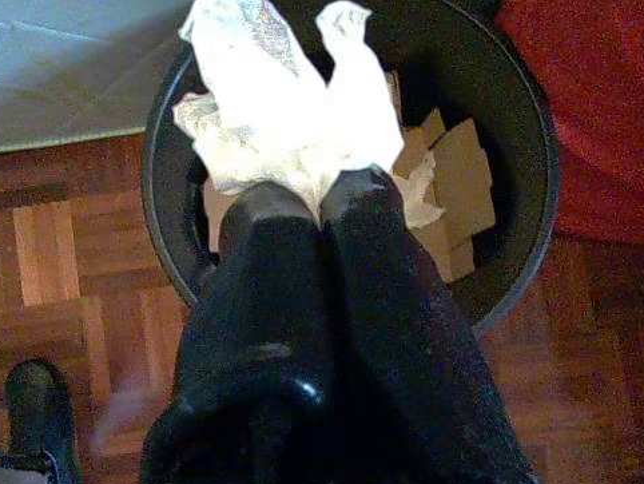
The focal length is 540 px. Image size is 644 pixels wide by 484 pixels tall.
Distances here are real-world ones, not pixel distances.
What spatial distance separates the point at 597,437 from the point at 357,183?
70.4 centimetres

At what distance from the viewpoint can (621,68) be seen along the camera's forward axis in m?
0.297

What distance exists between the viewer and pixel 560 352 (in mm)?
659

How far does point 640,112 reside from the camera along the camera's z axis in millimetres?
331

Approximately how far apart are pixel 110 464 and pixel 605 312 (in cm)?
63.3

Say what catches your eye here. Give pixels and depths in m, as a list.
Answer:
- round black bin (523, 129): 0.378 m
- crumpled white paper (282, 88): 0.097 m
- black shoe (42, 427): 0.617 m

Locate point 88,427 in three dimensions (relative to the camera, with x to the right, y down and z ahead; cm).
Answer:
(-29.0, 23.0, 65.5)

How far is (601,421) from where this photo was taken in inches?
26.00

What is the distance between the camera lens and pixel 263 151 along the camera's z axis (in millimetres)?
93

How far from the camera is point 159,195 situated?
1.328 feet

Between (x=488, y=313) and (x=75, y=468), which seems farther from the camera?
(x=75, y=468)

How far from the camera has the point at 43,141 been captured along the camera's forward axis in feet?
2.119

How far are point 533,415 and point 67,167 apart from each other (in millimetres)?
652

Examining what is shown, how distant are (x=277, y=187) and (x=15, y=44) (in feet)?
1.370

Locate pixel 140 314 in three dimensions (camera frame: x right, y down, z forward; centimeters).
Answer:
(-22.5, 9.1, 65.6)

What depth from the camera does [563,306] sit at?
25.93 inches

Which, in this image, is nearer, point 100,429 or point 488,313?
point 488,313

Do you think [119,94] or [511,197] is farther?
[119,94]
